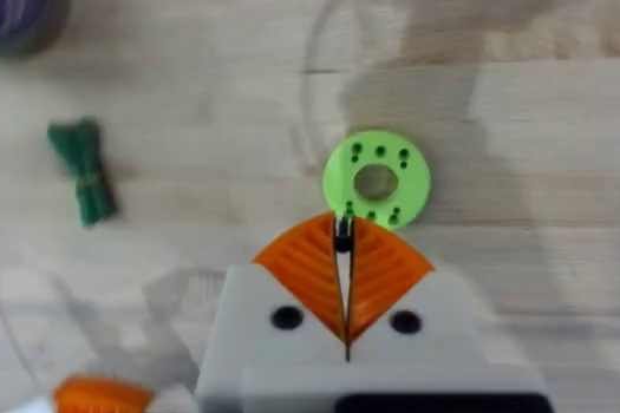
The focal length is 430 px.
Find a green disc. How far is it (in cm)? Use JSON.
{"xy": [376, 178], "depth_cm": 37.6}
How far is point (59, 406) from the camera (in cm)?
26.9
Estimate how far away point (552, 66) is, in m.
0.334
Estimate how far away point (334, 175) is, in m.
0.359
